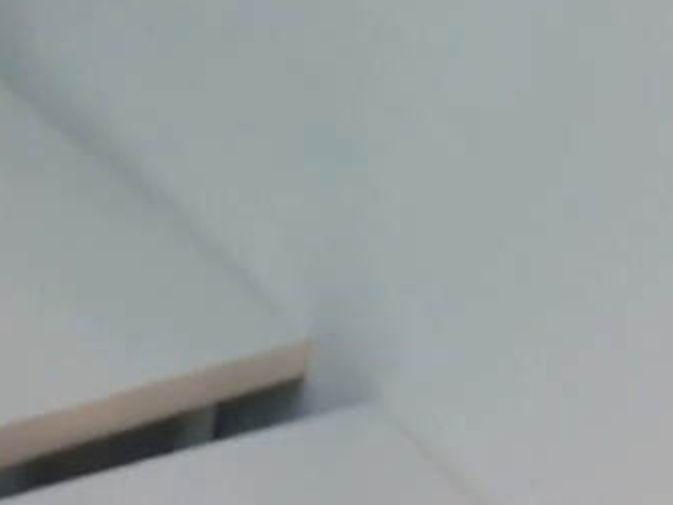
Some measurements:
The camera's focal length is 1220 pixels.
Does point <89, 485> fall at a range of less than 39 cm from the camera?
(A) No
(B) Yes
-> (A)
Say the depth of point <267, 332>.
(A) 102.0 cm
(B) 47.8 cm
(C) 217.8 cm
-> (A)
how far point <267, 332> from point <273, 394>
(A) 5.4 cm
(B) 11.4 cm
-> (A)
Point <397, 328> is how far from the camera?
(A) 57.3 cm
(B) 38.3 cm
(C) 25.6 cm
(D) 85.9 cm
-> (D)
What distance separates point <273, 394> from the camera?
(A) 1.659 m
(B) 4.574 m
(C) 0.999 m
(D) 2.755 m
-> (C)
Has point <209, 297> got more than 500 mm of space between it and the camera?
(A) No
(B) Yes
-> (B)
